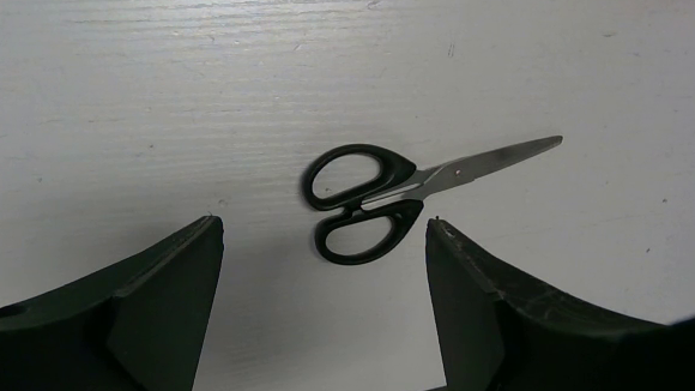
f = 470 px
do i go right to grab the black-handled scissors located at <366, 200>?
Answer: Yes
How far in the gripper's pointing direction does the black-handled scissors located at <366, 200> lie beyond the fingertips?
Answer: Something like 6.6cm.
